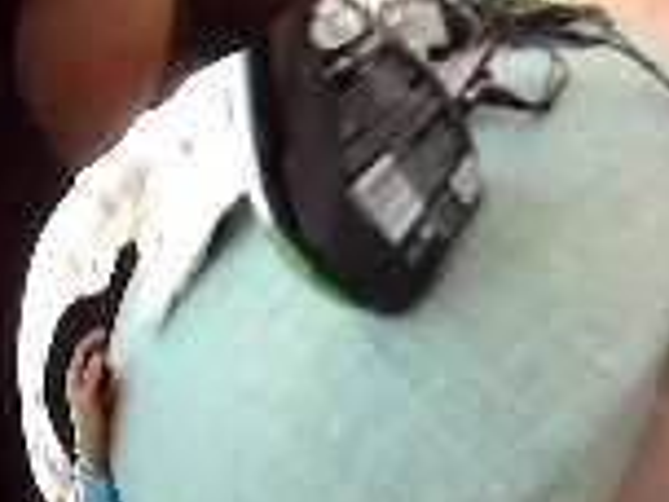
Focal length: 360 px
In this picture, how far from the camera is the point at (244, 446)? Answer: Roughly 19.3 cm from the viewpoint.
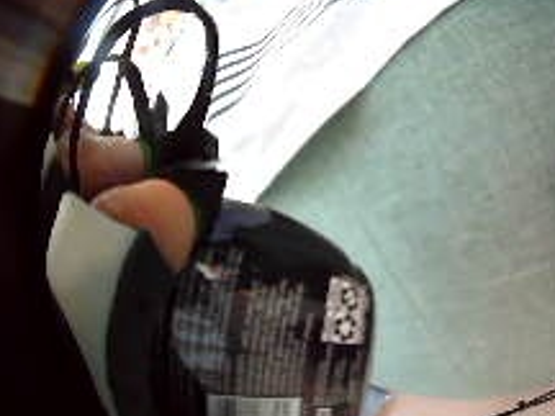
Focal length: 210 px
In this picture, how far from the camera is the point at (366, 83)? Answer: Roughly 10.7 cm from the viewpoint.
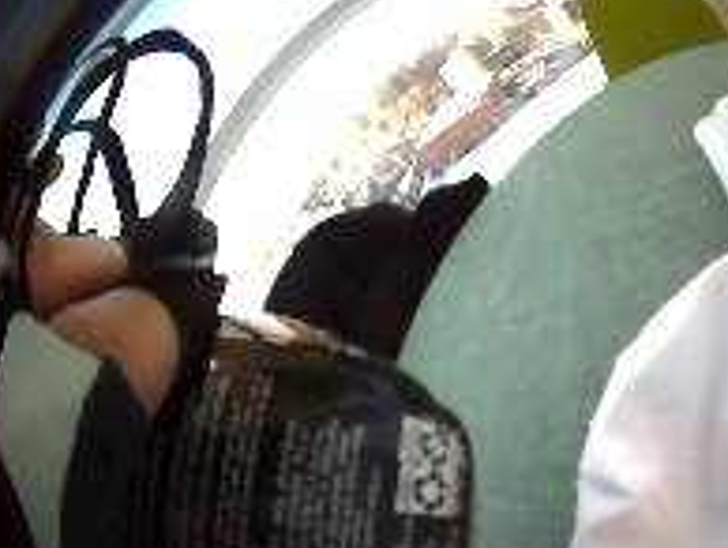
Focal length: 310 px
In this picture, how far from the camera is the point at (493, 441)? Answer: Roughly 15.2 cm from the viewpoint.
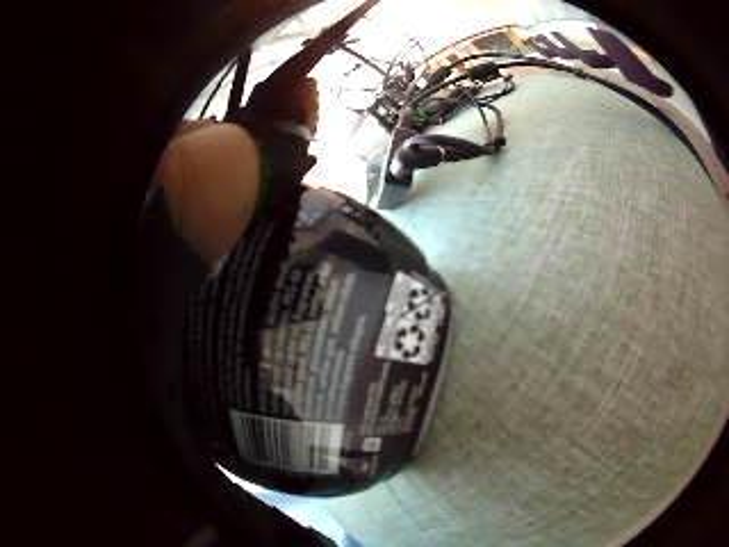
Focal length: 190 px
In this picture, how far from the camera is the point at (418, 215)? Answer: Roughly 13.0 cm from the viewpoint.
